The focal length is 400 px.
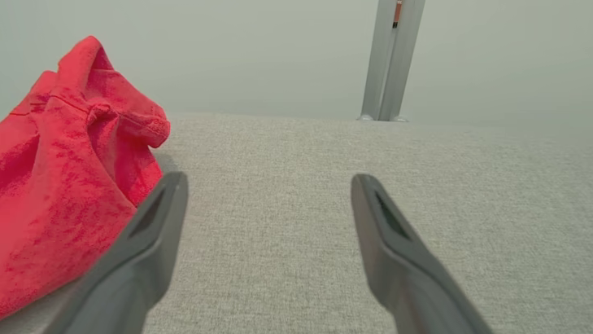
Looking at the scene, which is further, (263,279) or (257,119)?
(257,119)

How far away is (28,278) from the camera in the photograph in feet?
0.653

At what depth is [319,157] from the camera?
1.250 ft

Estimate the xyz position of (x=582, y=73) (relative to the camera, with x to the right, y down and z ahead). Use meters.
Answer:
(0.533, -0.175, 0.780)

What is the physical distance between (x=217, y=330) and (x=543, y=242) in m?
0.236

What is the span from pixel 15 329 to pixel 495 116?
33.34 inches

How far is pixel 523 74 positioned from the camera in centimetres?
77.7

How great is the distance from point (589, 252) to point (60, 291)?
35.2 cm

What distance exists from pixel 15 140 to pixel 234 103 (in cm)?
55.2

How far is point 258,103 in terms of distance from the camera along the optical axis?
785 mm

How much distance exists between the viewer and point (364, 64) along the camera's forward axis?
0.757 m

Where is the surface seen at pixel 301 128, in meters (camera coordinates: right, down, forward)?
(0.005, -0.043, 0.446)

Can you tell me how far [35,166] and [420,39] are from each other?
0.679 meters

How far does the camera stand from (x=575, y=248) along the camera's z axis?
292mm

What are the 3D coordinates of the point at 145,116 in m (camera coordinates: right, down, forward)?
(-0.119, -0.040, 0.303)

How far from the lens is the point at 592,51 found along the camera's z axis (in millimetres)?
759

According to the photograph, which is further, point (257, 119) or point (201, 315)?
point (257, 119)

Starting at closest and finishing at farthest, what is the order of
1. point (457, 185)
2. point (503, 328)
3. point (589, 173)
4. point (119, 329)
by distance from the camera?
1. point (119, 329)
2. point (503, 328)
3. point (457, 185)
4. point (589, 173)

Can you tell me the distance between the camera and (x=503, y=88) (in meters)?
0.791

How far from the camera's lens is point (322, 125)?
45.5cm

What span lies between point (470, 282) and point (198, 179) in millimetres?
217

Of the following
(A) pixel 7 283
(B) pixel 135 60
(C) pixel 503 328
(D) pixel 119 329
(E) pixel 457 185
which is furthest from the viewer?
(B) pixel 135 60

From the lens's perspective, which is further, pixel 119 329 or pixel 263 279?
pixel 263 279
